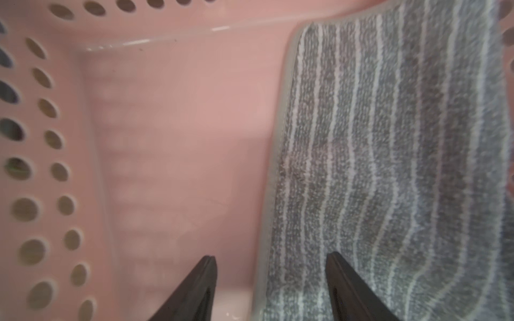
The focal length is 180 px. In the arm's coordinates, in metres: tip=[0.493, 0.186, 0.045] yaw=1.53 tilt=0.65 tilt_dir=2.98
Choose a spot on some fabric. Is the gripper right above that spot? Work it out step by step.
Fabric: at (391, 147)
Spot straight below the gripper: (259, 255)
Gap right in the image: about 0.074 m
Gap up in the image: about 0.059 m
Image right, in the arm's axes = (cos(yaw), sin(yaw)) = (cos(1.53), sin(1.53)) = (0.041, 0.999)
Image up, in the arm's axes = (-sin(yaw), cos(yaw)) = (-0.999, 0.041)
Move = gap right * image right + gap up * image up = 0.074 * (0.041, 0.999) + 0.059 * (-0.999, 0.041) = (-0.056, 0.076) m
Goal = tip + move = (0.493, 0.186) + (-0.056, 0.076) = (0.437, 0.262) m
Length of the move = sqrt((-0.056)^2 + 0.076^2) = 0.094 m
Lined up (within 0.02 m)? 0.094 >= 0.02, so no
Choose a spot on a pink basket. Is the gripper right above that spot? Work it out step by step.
Pink basket: at (140, 87)
Spot straight below the gripper: (259, 255)
Gap right in the image: about -0.076 m
Gap up in the image: about 0.093 m
Image right, in the arm's axes = (cos(yaw), sin(yaw)) = (cos(1.53), sin(1.53)) = (0.041, 0.999)
Image up, in the arm's axes = (-sin(yaw), cos(yaw)) = (-0.999, 0.041)
Move = gap right * image right + gap up * image up = -0.076 * (0.041, 0.999) + 0.093 * (-0.999, 0.041) = (-0.096, -0.072) m
Goal = tip + move = (0.493, 0.186) + (-0.096, -0.072) = (0.397, 0.114) m
Length of the move = sqrt((-0.096)^2 + (-0.072)^2) = 0.120 m
Lined up (within 0.02 m)? 0.120 >= 0.02, so no
